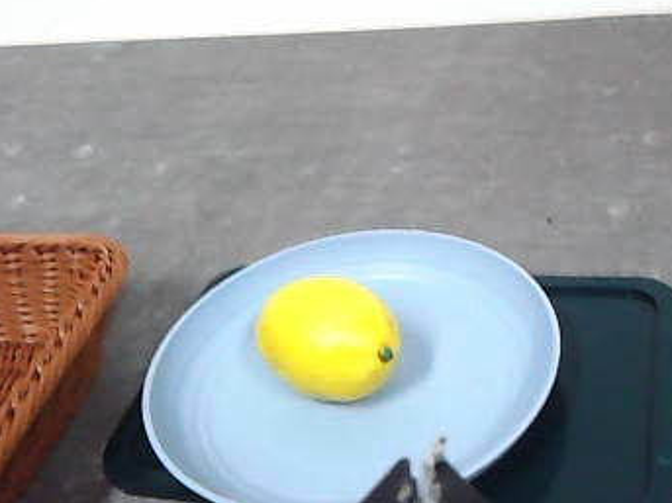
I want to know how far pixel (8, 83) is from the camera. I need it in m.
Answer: 0.823 m.
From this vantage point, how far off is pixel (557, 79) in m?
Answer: 0.651 m.
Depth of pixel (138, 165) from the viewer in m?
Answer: 0.662 m.
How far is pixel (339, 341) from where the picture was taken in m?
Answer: 0.388 m.
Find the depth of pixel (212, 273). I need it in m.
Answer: 0.539 m.
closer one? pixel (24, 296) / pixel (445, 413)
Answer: Pixel (445, 413).
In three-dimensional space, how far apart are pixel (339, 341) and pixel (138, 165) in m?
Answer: 0.326 m.
